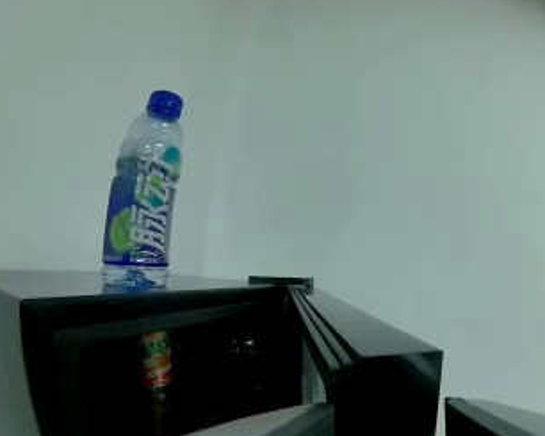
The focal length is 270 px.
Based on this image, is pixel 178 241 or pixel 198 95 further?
pixel 198 95

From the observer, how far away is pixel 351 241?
781 mm

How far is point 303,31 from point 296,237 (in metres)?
0.781

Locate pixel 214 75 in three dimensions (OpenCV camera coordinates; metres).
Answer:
(-0.220, -0.483, 0.949)

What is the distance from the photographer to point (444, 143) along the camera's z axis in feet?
2.500

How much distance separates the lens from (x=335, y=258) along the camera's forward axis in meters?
0.784

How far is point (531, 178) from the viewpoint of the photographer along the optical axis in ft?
2.153

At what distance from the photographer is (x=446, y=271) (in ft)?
2.257

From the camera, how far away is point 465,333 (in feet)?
2.078

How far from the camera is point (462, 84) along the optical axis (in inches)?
30.92

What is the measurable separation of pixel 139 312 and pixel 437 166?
86.0 centimetres

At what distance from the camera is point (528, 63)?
0.734 m

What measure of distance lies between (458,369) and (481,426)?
33.89 inches

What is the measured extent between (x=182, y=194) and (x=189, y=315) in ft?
2.136

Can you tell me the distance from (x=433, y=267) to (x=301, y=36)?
37.89 inches

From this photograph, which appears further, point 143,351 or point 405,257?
point 405,257

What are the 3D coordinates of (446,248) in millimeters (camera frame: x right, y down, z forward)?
(523, 82, 701)

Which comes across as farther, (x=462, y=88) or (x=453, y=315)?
(x=462, y=88)

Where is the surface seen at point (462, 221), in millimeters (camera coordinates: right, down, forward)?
(583, -7, 702)

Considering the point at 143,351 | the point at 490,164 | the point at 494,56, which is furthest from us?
the point at 494,56

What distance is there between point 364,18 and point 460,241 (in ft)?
3.068

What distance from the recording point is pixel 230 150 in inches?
36.44

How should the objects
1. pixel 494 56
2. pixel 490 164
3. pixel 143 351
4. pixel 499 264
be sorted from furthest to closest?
1. pixel 494 56
2. pixel 490 164
3. pixel 499 264
4. pixel 143 351
